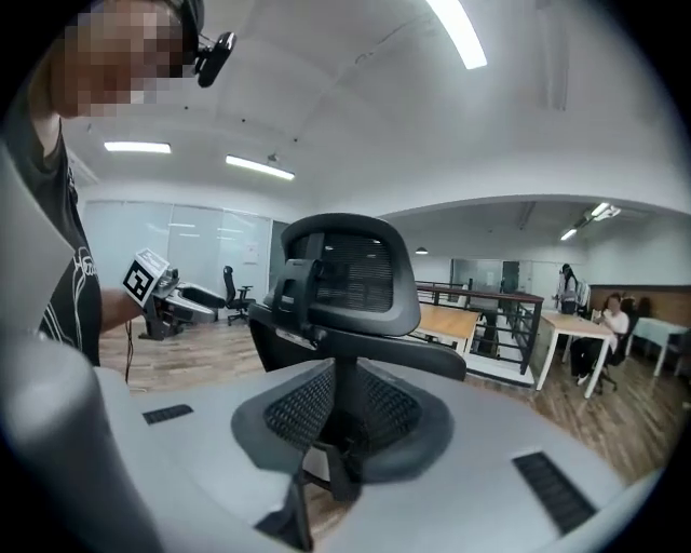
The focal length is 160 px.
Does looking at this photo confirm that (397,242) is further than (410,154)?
No

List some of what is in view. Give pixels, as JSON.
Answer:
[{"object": "chair", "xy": [346, 314]}]

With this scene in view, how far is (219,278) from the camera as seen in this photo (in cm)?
294.4

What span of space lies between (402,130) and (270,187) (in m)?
3.149

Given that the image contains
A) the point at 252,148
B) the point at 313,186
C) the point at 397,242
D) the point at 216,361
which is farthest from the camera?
the point at 313,186

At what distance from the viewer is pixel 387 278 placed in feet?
0.838

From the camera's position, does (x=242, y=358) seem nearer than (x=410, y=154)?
Yes

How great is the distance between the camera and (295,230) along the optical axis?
308 millimetres

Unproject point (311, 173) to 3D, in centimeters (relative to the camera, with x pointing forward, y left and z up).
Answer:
(359.8, 84.5, 256.8)

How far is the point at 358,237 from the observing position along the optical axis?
0.859 ft

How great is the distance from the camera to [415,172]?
7.319ft

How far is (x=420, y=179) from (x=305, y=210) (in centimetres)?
309.1

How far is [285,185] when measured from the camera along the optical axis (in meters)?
3.744

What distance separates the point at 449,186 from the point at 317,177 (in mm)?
3156

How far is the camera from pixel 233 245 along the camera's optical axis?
3117mm

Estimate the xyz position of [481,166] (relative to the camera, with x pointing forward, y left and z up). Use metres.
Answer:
(1.523, -1.775, 1.446)

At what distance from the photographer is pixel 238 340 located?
2.160 meters

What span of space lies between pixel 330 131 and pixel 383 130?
0.964 meters
